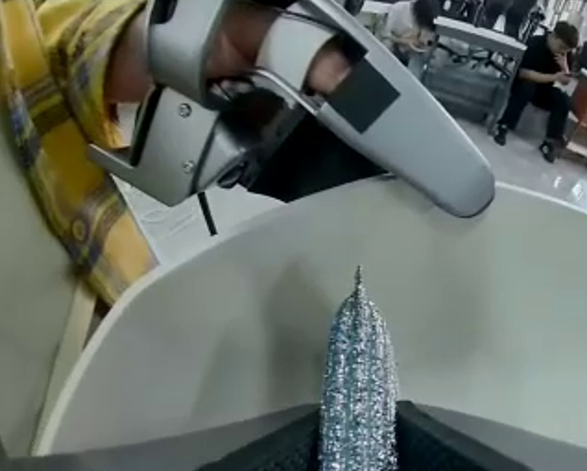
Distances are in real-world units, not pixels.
<question>If I drew a straight line from the spot at pixel (527, 423) to the spot at pixel (497, 379), how long would it be?</question>
<answer>1.5 inches.</answer>
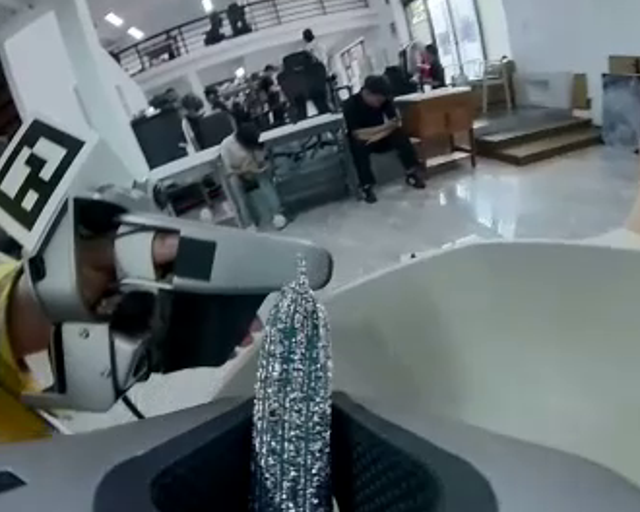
<question>If I drew a straight line from the scrubber at (295, 414) to the spot at pixel (536, 94), how long would it be?</question>
<answer>195.0 inches.</answer>
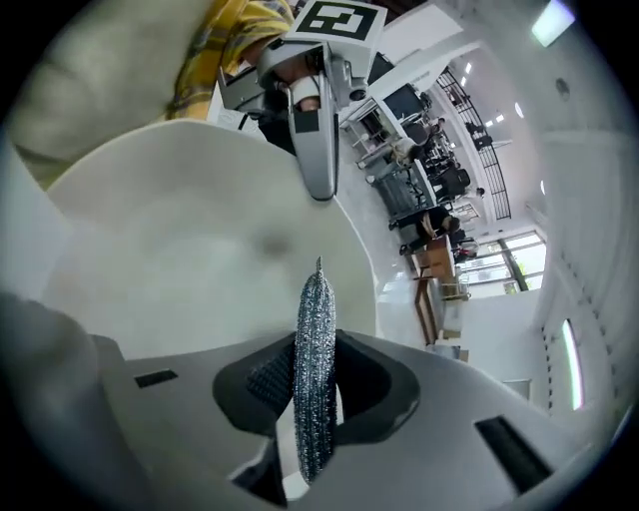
<question>If I drew a straight line from the spot at pixel (250, 230) to the spot at pixel (200, 277), how long would it be?</question>
<answer>3.2 inches.</answer>
